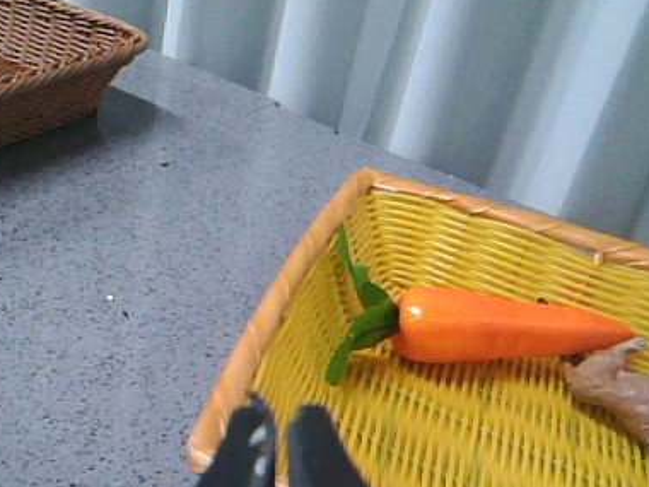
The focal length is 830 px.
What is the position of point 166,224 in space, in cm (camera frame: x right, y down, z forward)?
(-10.5, -1.3, 55.2)

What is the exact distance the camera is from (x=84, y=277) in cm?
48.0

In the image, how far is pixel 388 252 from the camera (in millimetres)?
522

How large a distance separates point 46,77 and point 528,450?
1.260 ft

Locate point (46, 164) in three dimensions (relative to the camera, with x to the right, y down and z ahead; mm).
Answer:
(-197, -56, 584)

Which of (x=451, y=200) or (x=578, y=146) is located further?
(x=578, y=146)

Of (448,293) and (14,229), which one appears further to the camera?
(14,229)

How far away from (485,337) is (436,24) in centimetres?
34.2

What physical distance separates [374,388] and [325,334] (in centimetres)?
3.9

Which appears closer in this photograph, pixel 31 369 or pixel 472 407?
pixel 31 369

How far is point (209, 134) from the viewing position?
2.274 ft

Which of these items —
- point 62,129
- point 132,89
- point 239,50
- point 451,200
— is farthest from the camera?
point 239,50

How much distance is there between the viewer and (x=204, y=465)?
0.29 m

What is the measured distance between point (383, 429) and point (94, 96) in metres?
0.37

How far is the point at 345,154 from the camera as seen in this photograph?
72.0 centimetres

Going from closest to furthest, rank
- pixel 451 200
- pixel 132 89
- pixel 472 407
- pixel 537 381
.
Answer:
pixel 472 407 → pixel 537 381 → pixel 451 200 → pixel 132 89

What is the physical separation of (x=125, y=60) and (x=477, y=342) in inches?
14.10

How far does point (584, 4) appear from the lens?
0.67 meters

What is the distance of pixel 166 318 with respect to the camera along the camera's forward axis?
46.3 centimetres

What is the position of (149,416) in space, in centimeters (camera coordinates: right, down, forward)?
(-8.3, 8.2, 39.5)

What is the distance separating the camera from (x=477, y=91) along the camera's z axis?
72.6 cm

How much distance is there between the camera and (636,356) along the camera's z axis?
49.5 centimetres

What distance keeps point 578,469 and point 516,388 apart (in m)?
0.06
